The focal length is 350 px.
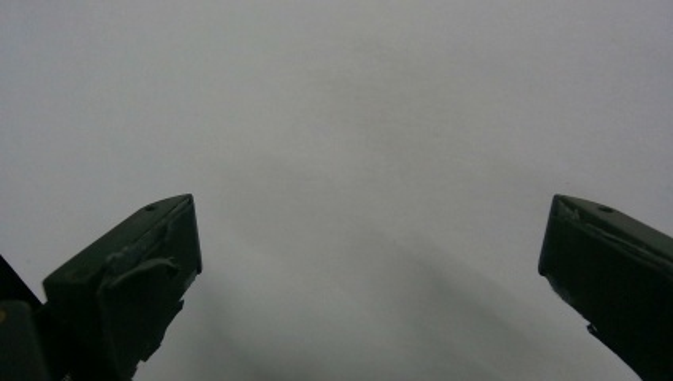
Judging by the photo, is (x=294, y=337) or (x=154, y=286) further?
(x=294, y=337)

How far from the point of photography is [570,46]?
0.16 m

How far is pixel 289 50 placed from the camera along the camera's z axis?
179 millimetres

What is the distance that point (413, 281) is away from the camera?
135 millimetres

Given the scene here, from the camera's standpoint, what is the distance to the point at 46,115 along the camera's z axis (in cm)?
18.0

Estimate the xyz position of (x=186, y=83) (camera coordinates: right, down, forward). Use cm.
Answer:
(-7.7, -5.5, 17.8)

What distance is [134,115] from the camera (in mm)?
175

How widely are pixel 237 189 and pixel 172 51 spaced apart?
93mm

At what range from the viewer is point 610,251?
0.07m

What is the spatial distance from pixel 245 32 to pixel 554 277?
18.0 cm

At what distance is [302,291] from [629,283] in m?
0.10

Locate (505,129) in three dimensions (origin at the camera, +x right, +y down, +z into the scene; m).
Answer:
(0.075, -0.027, 0.153)

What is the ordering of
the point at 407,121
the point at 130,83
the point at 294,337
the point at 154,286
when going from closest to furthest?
the point at 154,286, the point at 294,337, the point at 407,121, the point at 130,83

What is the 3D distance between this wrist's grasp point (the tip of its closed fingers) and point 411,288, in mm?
44

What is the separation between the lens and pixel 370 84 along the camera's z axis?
16.7 centimetres

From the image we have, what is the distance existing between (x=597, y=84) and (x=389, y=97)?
3.69 inches

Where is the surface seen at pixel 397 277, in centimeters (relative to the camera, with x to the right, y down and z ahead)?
(2.4, 3.4, 13.6)

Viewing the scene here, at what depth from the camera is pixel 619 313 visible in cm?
6.6

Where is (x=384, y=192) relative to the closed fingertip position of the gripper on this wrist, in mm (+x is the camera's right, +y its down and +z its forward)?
(12, -5, 36)

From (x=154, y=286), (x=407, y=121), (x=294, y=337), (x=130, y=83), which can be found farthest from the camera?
(x=130, y=83)

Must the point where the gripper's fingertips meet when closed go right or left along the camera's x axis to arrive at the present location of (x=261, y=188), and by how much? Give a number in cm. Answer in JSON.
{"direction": "left", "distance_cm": 4.2}

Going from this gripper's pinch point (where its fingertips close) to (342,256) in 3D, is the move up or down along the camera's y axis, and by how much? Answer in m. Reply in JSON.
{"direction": "down", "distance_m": 0.021}

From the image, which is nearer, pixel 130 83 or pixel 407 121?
pixel 407 121

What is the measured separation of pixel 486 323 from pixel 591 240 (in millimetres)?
69

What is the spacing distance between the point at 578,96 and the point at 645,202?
53 mm

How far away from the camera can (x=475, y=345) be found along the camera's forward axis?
126mm
